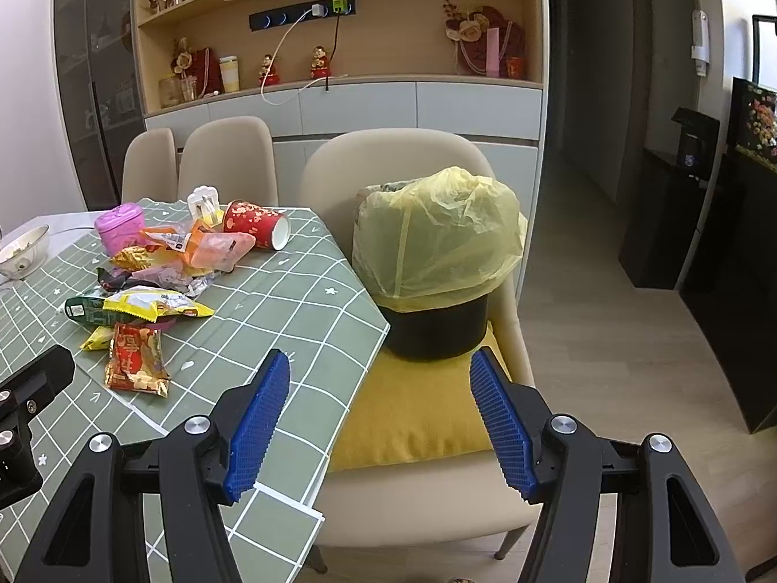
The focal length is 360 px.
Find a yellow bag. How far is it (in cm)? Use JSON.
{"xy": [440, 241], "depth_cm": 44.0}
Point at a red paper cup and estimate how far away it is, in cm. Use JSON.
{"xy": [269, 226], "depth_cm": 46.5}
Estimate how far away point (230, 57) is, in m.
1.316
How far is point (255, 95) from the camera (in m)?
1.167
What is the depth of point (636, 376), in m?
1.105
